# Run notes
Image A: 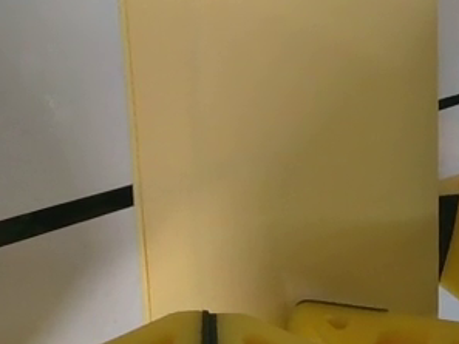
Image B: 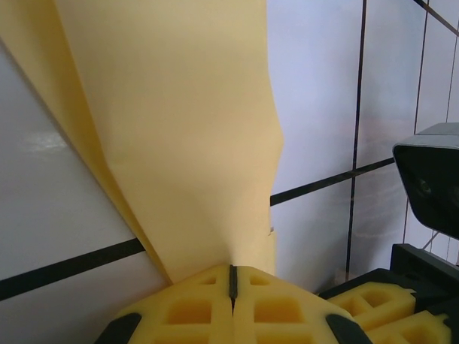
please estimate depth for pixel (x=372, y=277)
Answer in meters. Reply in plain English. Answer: Pixel (x=372, y=277) sits about 0.138 metres away.
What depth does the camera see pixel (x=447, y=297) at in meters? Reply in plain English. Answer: Pixel (x=447, y=297) sits about 0.121 metres away.
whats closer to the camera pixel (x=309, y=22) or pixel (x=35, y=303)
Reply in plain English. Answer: pixel (x=35, y=303)
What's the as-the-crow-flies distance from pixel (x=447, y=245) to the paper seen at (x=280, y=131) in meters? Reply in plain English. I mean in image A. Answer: I get 0.089 metres.
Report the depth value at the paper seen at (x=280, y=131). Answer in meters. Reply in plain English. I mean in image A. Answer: The depth is 0.130 metres.
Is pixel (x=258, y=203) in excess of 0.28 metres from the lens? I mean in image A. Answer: no
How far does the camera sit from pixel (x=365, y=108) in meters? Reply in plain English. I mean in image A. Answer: 0.135 metres from the camera.
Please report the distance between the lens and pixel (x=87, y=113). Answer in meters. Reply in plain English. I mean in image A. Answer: Approximately 0.098 metres.
